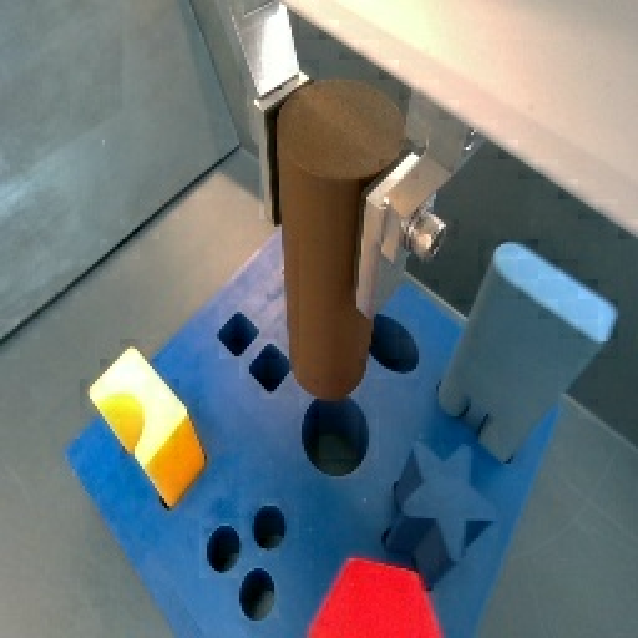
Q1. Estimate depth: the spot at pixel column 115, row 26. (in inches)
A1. 15.3 inches

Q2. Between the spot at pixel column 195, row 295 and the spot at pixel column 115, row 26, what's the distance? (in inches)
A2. 8.9 inches

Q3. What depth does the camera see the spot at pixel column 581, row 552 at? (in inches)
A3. 10.5 inches

